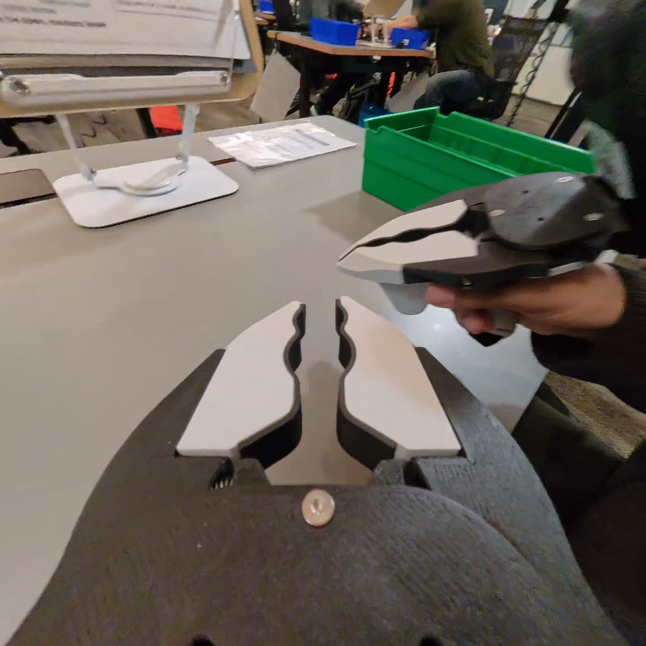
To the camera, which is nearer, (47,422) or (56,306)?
(47,422)

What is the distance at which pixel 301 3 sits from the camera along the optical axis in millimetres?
2171

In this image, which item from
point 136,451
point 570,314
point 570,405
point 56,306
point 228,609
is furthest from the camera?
point 570,405

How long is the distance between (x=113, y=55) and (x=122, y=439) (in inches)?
13.94

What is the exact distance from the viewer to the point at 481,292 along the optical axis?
17.7 cm

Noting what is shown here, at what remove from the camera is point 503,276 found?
0.142 m

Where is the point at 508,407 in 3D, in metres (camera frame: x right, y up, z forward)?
(0.160, -0.073, 0.234)

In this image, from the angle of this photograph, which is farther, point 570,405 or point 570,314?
point 570,405

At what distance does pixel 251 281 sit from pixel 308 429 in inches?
6.95

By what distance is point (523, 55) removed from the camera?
87.57 inches

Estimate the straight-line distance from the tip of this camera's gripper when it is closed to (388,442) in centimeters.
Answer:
8.9

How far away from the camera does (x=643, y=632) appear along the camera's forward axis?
0.403ft

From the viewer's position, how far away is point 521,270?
0.139 metres

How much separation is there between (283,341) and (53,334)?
0.264 m

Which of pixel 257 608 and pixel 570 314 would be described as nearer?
pixel 257 608

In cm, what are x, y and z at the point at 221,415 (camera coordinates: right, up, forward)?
(-2.7, -2.4, 7.1)

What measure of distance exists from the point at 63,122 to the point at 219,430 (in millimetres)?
422

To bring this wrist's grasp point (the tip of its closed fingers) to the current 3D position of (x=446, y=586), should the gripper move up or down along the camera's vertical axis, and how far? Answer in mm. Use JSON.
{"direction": "down", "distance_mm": 49}

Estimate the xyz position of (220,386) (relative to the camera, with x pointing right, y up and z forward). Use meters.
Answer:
(-0.030, -0.019, 0.080)

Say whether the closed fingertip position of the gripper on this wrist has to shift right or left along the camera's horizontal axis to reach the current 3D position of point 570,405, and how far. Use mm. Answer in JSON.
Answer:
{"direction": "right", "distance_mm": 961}

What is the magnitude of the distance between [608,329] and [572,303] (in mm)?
35

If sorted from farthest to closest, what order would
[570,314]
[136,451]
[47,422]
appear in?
[47,422] → [570,314] → [136,451]

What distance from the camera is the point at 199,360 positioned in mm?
236

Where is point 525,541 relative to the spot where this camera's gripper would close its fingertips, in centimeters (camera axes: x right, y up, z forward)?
(3.8, -4.8, -9.5)

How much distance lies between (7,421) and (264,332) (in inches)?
8.96

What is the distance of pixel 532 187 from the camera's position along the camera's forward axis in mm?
162

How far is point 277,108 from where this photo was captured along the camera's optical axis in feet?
7.711
